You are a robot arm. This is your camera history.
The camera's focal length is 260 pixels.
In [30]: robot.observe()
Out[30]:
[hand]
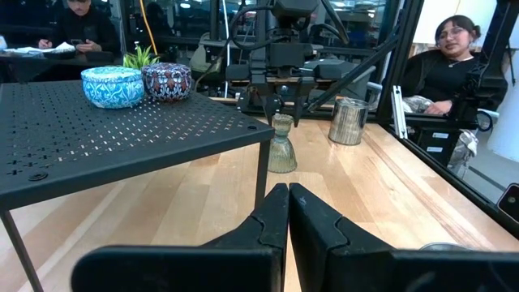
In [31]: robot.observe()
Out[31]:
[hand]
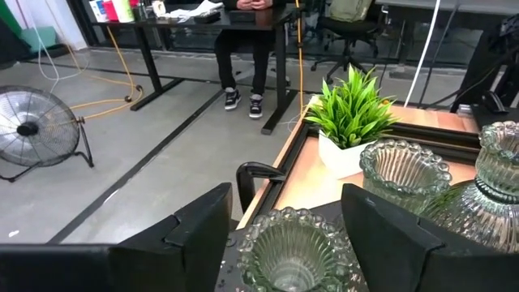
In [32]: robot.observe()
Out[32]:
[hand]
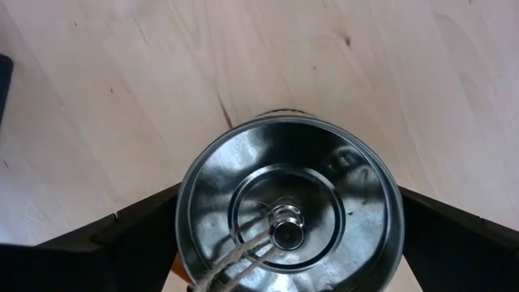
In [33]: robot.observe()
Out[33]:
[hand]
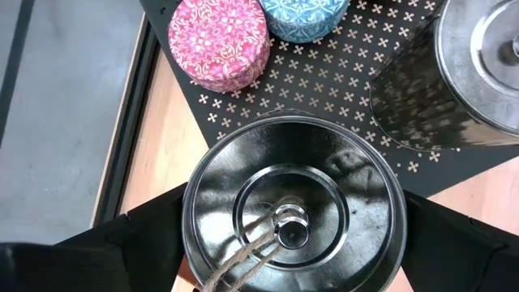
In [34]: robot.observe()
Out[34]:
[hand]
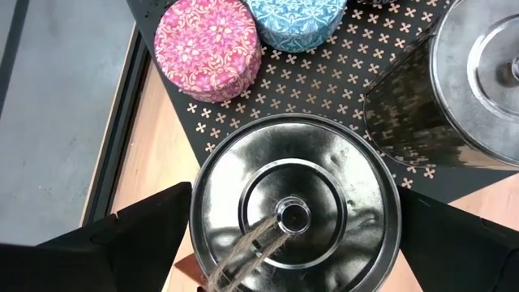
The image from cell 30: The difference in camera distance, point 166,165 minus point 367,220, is -153 mm.
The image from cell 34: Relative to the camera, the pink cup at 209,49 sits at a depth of 151 mm.
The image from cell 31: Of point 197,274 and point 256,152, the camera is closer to point 197,274.
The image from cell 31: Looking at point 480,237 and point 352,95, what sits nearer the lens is point 480,237.
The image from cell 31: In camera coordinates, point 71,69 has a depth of 3425 mm.
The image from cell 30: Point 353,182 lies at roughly 450 mm from the camera.
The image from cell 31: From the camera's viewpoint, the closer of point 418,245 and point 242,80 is point 418,245.
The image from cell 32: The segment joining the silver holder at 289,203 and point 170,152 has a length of 118 mm.
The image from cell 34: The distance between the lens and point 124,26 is 1250 mm.
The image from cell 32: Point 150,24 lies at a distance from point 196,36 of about 31 mm.
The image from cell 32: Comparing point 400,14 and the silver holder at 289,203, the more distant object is point 400,14.
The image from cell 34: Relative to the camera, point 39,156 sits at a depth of 1256 mm.
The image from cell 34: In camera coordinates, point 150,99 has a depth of 337 mm.
